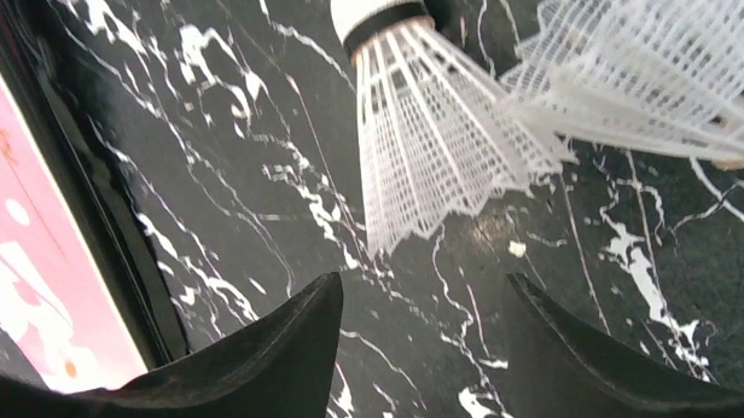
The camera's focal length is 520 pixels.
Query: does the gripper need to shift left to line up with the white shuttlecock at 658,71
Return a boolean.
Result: false
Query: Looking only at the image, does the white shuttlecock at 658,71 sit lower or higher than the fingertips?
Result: higher
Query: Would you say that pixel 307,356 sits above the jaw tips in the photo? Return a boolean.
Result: false
